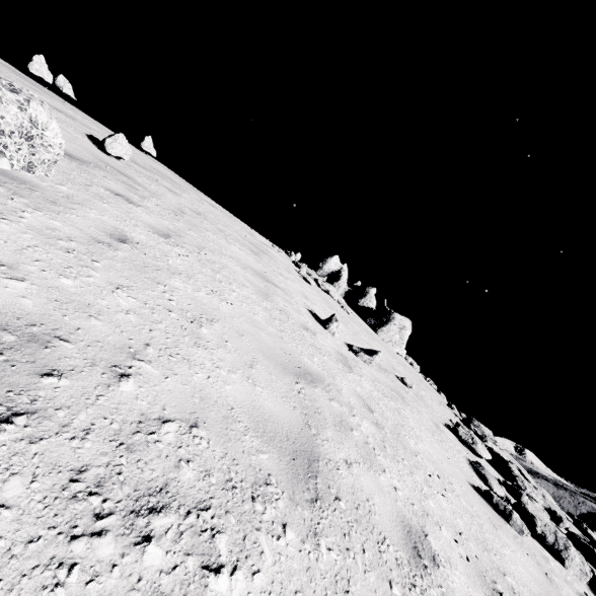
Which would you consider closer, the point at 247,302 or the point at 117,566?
the point at 117,566

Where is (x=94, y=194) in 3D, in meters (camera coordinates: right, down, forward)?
(-2.91, -1.49, 4.63)

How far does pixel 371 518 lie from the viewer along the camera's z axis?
97.3 inches

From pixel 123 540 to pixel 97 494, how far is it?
0.67ft

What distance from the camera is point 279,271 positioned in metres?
11.2

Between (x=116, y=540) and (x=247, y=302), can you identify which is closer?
(x=116, y=540)

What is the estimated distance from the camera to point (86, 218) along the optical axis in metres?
3.68

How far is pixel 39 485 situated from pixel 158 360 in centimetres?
118

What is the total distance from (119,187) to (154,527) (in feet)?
20.0

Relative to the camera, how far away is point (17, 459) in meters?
1.18

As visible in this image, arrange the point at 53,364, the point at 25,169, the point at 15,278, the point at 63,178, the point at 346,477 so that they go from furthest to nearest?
the point at 63,178, the point at 25,169, the point at 346,477, the point at 15,278, the point at 53,364

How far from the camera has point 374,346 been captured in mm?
12940

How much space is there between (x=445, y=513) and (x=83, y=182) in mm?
6377

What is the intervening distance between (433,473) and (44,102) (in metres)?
6.74

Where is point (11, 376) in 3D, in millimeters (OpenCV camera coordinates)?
(-1283, 353, 1443)

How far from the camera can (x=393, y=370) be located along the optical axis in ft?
35.7

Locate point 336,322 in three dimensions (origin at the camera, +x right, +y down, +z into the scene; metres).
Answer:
(0.96, 0.63, 8.15)

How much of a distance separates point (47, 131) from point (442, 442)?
26.6 feet

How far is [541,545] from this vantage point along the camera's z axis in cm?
537

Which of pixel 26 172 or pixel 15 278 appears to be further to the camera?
pixel 26 172

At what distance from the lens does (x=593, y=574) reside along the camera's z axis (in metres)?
5.65

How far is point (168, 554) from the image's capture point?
125cm

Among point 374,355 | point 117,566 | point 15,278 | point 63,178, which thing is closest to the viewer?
point 117,566
